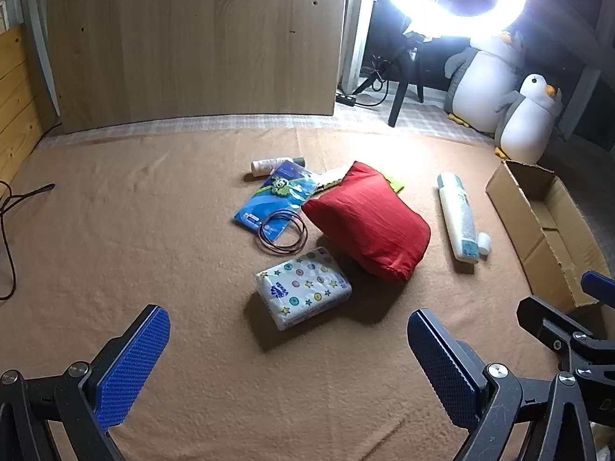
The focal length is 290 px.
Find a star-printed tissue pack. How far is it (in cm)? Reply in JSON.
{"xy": [303, 287], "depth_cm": 25.2}
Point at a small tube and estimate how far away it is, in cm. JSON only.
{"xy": [274, 164], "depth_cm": 37.4}
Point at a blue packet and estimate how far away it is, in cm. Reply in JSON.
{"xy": [276, 196], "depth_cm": 34.7}
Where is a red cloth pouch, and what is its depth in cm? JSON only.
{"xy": [366, 221], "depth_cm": 26.2}
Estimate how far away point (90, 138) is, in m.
0.441
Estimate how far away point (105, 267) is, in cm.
27.7
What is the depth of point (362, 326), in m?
0.259
